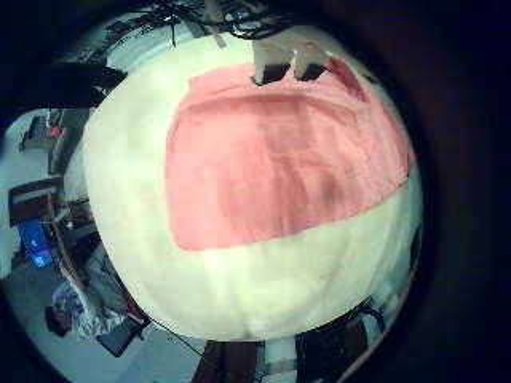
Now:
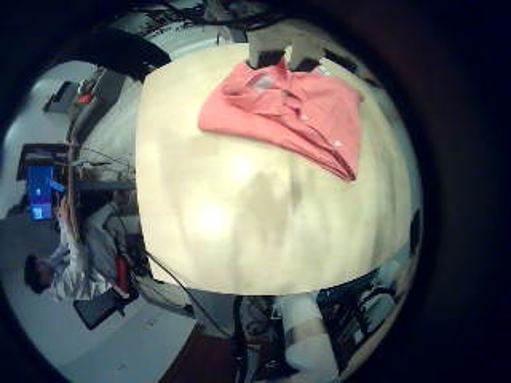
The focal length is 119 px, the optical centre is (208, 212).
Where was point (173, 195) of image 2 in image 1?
[146, 285]
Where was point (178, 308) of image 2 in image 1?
hidden
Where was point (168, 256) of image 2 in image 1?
[162, 319]
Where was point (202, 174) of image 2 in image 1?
[163, 275]
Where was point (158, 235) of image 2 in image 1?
[148, 307]
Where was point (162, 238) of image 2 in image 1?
[152, 309]
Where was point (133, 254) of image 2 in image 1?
hidden
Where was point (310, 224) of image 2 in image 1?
[280, 309]
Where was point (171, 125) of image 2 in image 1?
[117, 215]
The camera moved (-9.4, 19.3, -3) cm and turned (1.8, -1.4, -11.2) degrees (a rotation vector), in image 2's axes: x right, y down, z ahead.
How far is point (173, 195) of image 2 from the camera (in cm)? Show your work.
In image 1: (146, 285)
Lens distortion: too large to triangulate
Depth ≈ 27.0 cm
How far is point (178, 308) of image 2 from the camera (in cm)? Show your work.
In image 1: hidden, so can't triangulate
Depth ≈ 136.2 cm
